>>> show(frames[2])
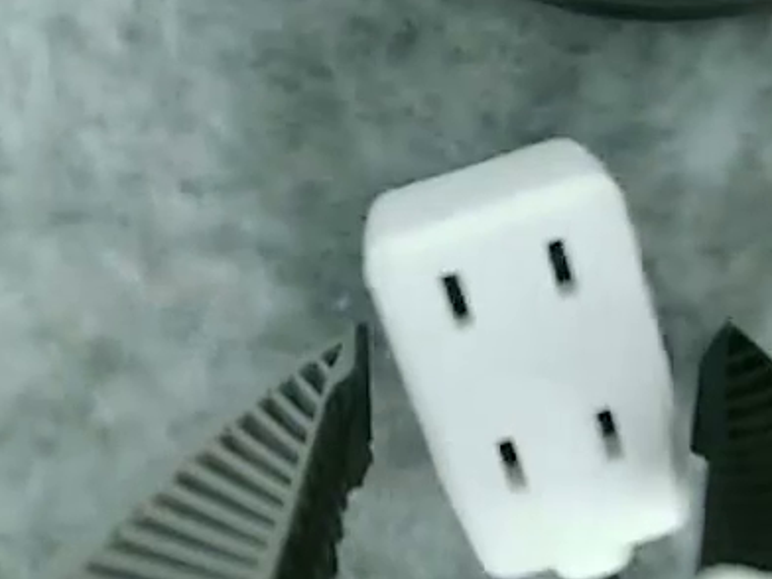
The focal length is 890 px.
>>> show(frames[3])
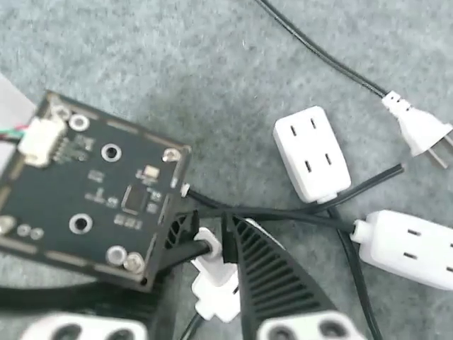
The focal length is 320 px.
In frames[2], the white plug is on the right.
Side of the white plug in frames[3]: right.
